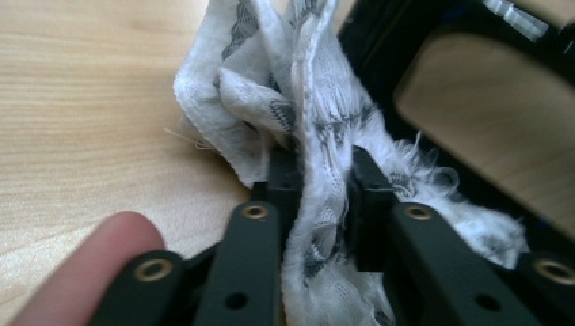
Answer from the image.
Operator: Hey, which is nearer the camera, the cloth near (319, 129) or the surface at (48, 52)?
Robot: the cloth near (319, 129)
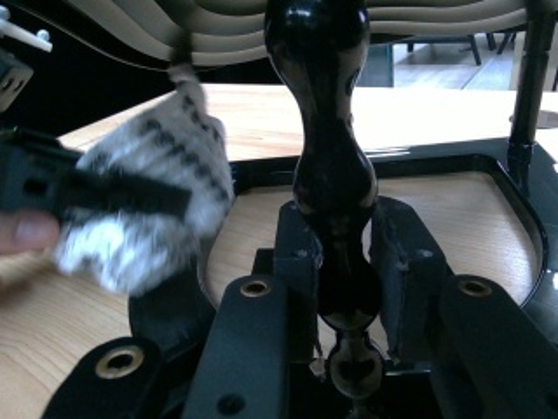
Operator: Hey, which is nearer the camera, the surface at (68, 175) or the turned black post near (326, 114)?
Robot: the turned black post near (326, 114)
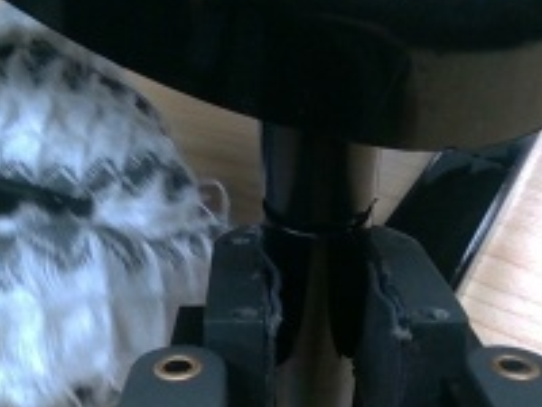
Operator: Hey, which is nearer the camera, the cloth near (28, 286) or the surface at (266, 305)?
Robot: the surface at (266, 305)
